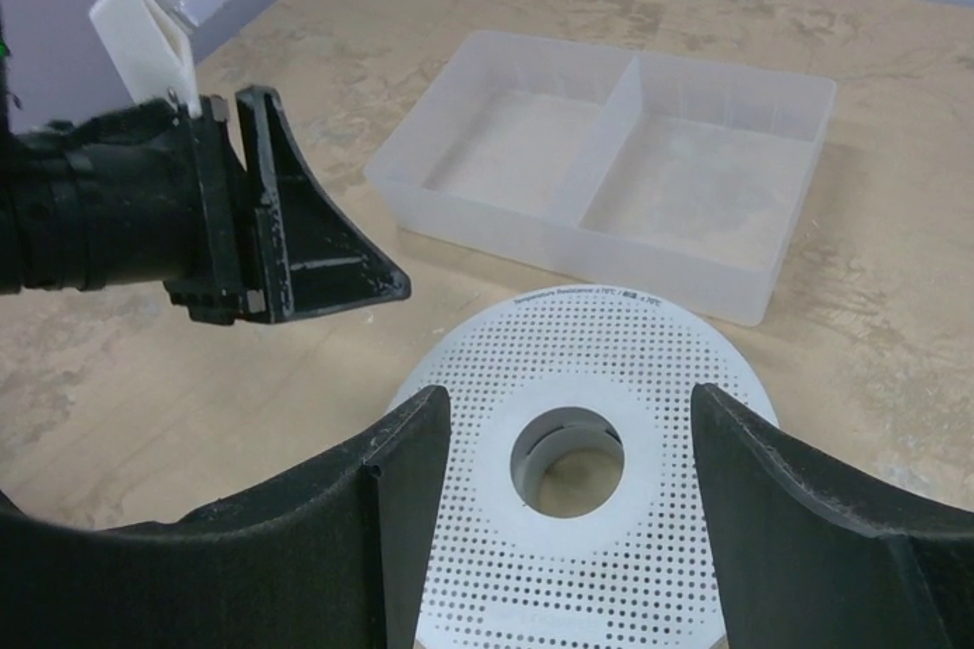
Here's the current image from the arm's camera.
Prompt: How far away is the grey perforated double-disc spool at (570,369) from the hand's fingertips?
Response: 16.1 centimetres in a straight line.

